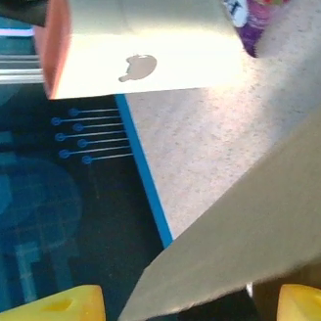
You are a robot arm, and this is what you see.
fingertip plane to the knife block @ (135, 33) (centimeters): 30.7
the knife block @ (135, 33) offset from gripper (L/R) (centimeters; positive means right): -5.0
